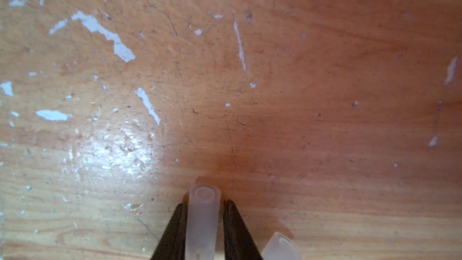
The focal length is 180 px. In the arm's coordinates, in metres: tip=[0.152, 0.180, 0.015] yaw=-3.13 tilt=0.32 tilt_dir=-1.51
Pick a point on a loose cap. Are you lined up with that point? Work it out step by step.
Loose cap: pixel (202, 228)
Going straight down, the gripper lands at: (204, 211)
Error right in the image ≈ 0.000 m
Error up in the image ≈ -0.008 m
Image right, in the arm's axes = (cos(yaw), sin(yaw)) = (cos(-3.13), sin(-3.13)) = (-1.000, -0.012)
Image up, in the arm's axes = (-sin(yaw), cos(yaw)) = (0.012, -1.000)
Move = error right × image right + error up × image up = 0.000 × (-1.000, -0.012) + (-0.008) × (0.012, -1.000) = (0.000, 0.008) m
New position = tip + move = (0.152, 0.180) + (0.000, 0.008) = (0.152, 0.188) m
Distance to move = √(0.000² + 0.008²) = 0.008 m
Lined up (within 0.02 m)? 0.008 < 0.02, so yes
